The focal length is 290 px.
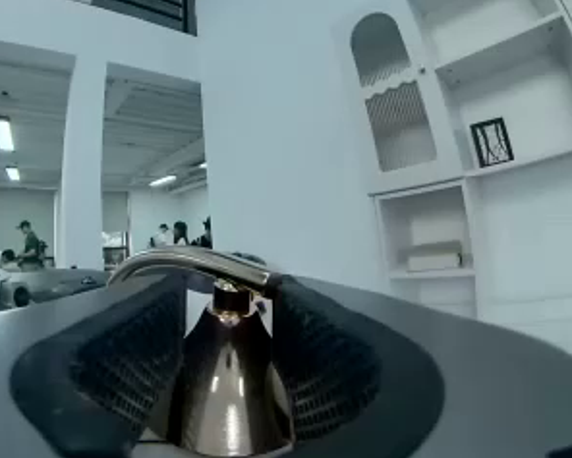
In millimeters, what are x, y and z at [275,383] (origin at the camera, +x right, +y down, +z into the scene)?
(-3, 64, 122)

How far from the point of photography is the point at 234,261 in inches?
4.60

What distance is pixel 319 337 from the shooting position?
0.094 m

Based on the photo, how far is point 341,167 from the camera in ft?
4.208

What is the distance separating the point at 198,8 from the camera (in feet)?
6.332

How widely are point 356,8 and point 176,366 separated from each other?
1121 millimetres

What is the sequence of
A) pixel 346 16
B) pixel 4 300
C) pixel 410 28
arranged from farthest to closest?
pixel 346 16 → pixel 410 28 → pixel 4 300

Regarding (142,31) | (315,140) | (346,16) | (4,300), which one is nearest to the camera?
(4,300)

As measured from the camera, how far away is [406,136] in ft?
2.706

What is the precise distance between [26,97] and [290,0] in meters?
2.574

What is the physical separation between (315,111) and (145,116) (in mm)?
2285

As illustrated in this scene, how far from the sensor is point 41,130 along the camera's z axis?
8.452 ft

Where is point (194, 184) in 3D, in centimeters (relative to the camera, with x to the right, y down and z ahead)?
(-174.5, -79.9, 537.6)

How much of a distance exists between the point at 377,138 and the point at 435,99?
212mm

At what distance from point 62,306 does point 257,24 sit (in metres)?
1.908

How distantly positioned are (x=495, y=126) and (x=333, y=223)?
0.757 metres

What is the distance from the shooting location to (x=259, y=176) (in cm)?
164.6

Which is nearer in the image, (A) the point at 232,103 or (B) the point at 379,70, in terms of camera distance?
(B) the point at 379,70

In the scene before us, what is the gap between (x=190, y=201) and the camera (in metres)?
5.663

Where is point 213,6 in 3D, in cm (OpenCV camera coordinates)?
(-53.3, -171.4, 177.9)

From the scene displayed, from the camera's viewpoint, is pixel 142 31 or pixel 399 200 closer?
pixel 399 200

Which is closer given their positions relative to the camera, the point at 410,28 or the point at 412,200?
the point at 410,28

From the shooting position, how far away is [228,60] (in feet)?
5.651
